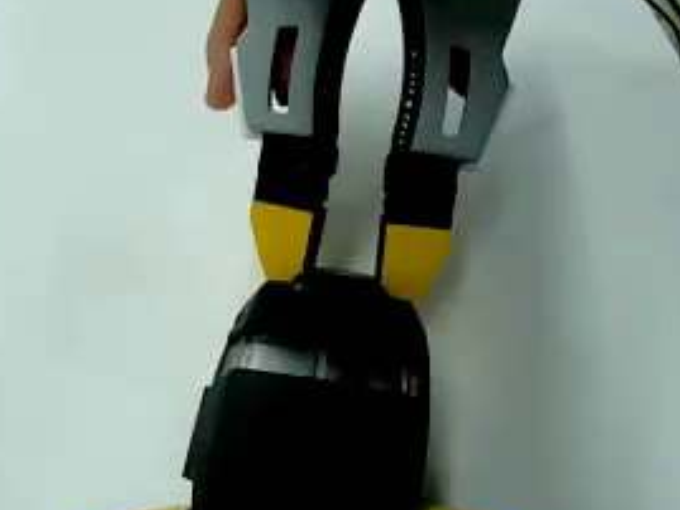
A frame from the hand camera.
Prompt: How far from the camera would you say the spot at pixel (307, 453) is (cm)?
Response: about 9.1 cm

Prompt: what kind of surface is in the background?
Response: a plain, pale surface

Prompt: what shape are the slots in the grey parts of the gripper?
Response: they're long and narrow.

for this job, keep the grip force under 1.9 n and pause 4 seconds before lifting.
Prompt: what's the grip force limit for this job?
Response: the grip force has to stay under 1.9 n.

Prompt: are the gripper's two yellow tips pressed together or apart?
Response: they're apart, with a gap between them.

